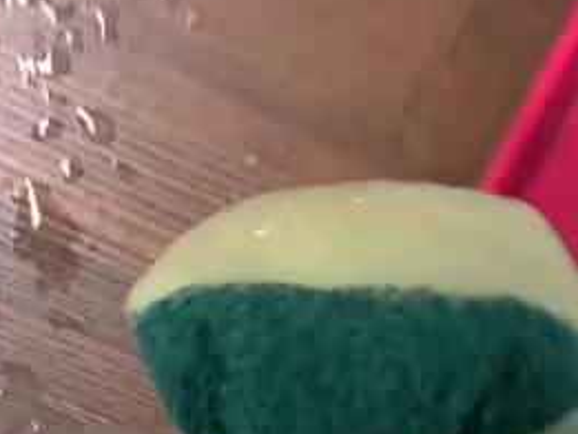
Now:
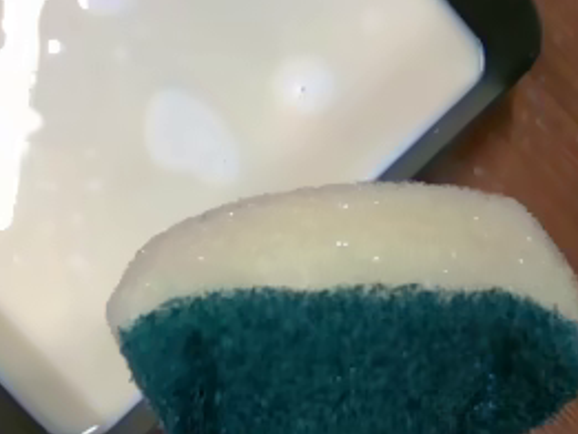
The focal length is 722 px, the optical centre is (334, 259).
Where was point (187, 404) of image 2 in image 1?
on the gripper
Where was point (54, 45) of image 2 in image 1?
out of view
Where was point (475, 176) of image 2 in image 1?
out of view
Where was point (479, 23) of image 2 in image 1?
out of view
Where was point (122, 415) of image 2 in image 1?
out of view
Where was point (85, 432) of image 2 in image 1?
out of view
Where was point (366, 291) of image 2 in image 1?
moved
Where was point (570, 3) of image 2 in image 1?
out of view
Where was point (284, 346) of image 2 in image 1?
on the gripper
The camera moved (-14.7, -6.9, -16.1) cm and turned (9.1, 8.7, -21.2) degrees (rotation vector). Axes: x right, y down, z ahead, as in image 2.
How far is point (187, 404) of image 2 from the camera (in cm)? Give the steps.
Match in image 1: it moves with the camera, so can't triangulate
Depth ≈ 7.2 cm
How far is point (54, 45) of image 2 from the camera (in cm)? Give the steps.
Match in image 1: out of view, so can't triangulate
Depth ≈ 28.7 cm
